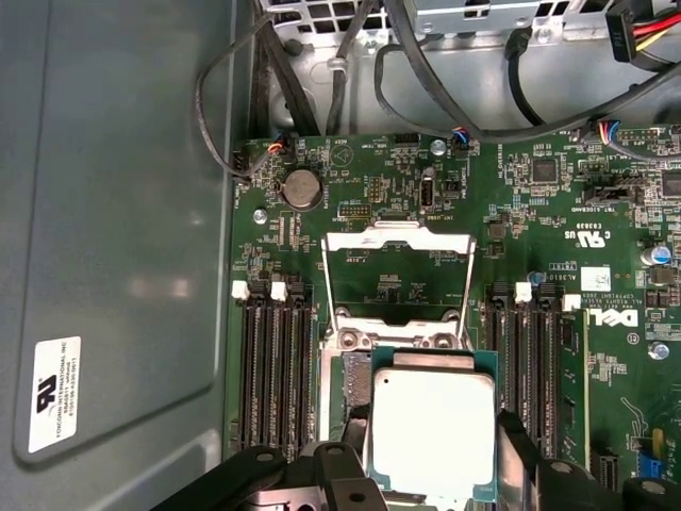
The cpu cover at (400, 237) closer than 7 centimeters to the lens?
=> no
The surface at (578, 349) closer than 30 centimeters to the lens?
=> yes
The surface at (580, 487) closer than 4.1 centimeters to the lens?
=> no
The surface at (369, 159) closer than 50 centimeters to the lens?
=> yes
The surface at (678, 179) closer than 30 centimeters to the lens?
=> yes
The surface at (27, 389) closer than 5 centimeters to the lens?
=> no
